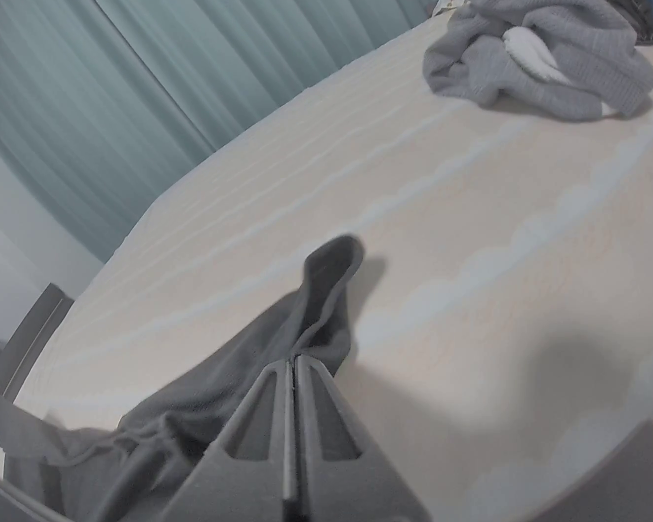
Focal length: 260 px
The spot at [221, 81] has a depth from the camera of 1.000m.
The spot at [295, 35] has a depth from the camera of 0.899m.
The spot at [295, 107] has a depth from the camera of 0.644m.
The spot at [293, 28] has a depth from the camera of 0.873m.
